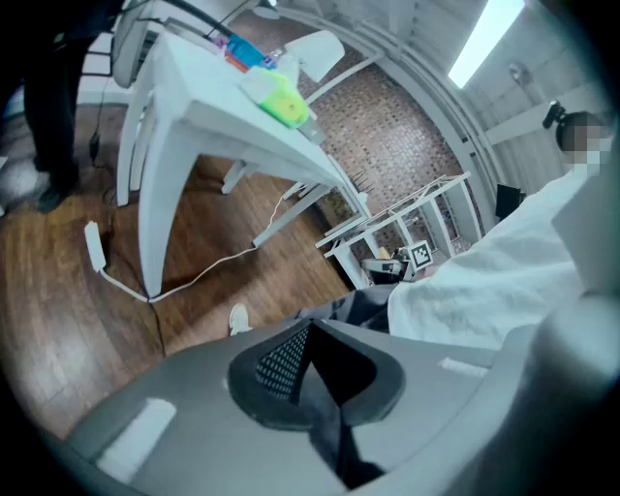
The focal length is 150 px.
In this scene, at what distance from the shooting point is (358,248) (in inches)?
93.17

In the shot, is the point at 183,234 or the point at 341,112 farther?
the point at 341,112

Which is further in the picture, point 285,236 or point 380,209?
point 380,209

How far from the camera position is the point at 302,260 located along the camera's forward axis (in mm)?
1519

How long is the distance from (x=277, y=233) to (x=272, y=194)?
598mm

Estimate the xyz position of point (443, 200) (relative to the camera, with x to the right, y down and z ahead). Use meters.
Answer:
(2.051, -0.726, 1.738)

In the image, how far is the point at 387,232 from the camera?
86.17 inches

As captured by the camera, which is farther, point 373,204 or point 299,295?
point 373,204

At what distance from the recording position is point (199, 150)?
139 mm

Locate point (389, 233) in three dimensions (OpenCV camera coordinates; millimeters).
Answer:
(1286, -211, 2183)

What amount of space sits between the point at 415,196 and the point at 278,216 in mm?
1991

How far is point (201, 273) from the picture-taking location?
689mm

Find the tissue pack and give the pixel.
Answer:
(286, 100)

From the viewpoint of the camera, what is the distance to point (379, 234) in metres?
2.244

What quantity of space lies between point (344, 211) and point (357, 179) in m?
0.569

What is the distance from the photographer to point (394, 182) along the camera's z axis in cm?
194.1

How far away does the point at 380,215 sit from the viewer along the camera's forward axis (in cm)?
211.2

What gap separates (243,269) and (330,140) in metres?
2.314
